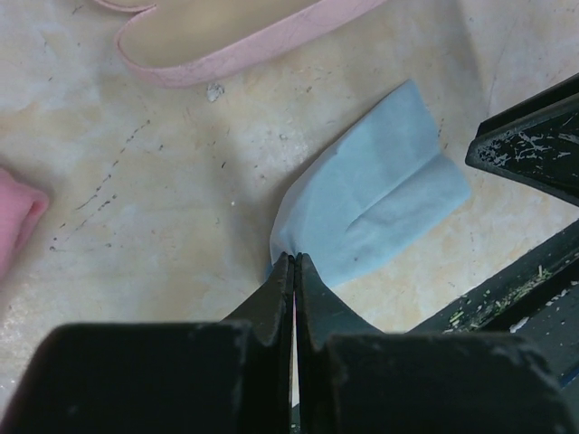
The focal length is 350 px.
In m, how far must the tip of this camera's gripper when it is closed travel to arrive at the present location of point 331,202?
0.044

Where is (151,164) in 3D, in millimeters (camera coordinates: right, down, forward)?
(-64, -24, 157)

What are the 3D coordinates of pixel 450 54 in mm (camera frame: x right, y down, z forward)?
(93, -97, 208)

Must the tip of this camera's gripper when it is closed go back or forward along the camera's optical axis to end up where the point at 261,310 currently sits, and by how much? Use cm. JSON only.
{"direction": "back", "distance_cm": 6.2}

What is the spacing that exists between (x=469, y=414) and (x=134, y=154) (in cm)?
15.8

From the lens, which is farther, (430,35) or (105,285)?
(430,35)

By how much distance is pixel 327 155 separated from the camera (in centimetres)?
18.1

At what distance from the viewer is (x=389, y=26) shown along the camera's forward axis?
0.633ft

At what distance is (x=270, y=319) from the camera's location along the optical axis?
0.081 m

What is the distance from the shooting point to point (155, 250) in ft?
0.524

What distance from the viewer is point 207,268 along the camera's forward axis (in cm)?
16.8

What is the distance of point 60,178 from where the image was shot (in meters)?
0.145

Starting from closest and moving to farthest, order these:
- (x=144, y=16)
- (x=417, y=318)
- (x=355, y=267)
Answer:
(x=144, y=16), (x=355, y=267), (x=417, y=318)

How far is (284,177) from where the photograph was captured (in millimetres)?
178

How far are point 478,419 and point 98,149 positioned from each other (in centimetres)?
16.2

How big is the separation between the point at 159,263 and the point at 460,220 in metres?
0.175

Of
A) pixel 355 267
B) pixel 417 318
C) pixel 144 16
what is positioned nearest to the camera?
pixel 144 16

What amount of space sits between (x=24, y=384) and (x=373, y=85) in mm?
194

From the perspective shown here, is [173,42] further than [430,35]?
No

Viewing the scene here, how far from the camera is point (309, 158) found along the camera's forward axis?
18.2 centimetres

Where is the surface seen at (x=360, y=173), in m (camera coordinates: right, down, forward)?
(0.035, -0.024, 0.187)

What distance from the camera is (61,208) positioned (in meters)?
0.146

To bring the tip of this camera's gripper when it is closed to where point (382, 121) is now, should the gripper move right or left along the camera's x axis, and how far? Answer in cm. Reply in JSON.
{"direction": "right", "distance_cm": 4.7}

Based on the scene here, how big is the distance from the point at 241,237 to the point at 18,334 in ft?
0.328

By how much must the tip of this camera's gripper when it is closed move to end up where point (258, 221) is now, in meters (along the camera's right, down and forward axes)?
(-0.019, -0.017, 0.026)

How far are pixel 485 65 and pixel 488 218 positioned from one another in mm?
96

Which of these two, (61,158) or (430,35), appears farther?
(430,35)
